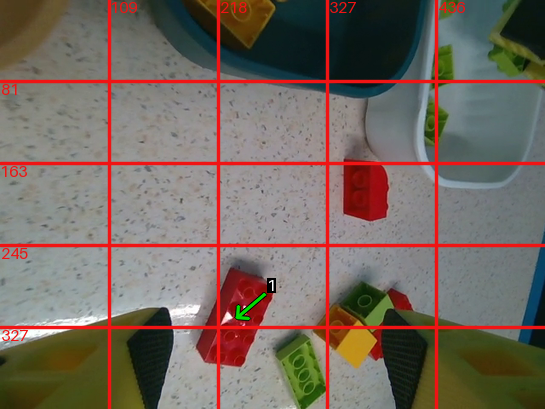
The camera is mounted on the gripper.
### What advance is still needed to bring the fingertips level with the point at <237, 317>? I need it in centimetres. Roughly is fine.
10 centimeters.

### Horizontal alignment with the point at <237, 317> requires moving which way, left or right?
Left.

